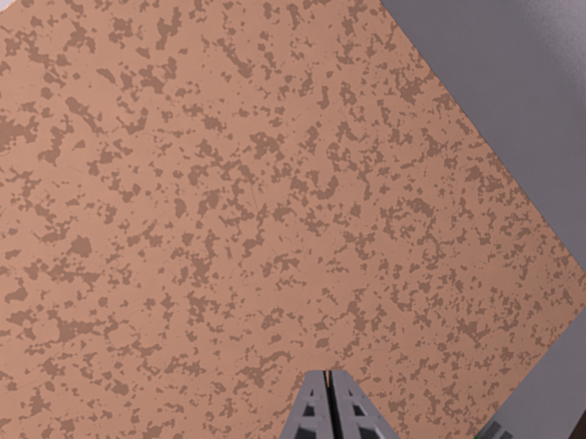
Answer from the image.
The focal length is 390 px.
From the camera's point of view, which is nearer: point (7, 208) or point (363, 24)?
point (7, 208)

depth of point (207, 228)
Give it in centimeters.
around 14.1 cm

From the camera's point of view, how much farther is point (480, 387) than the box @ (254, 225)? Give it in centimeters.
around 3.2 cm

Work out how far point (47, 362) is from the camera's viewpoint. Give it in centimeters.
around 13.2 cm

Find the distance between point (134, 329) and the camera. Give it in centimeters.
around 13.8 cm

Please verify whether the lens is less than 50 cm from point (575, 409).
yes

